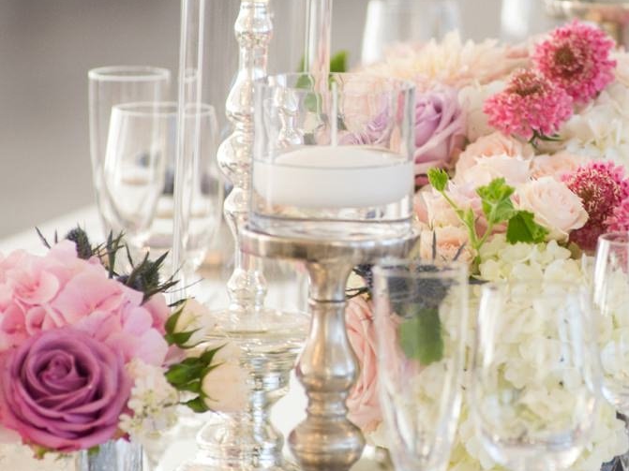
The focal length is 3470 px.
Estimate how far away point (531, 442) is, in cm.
182.6
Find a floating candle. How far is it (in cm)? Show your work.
Position in the image: (333, 177)
Edge pixels: (254, 180), (412, 176)
Size in pixels = sqrt((412 - 254)^2 + (180 - 176)^2) = 158 px
Actual size: about 8.7 cm
Distance = focal length * actual size / size in pixels = 3470 * 8.7 / 158 = 191.1 cm
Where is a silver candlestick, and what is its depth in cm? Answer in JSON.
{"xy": [322, 448], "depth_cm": 193.2}
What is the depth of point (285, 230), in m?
1.90
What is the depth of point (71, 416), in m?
1.91
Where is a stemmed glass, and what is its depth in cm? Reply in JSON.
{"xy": [422, 415], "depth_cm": 180.9}
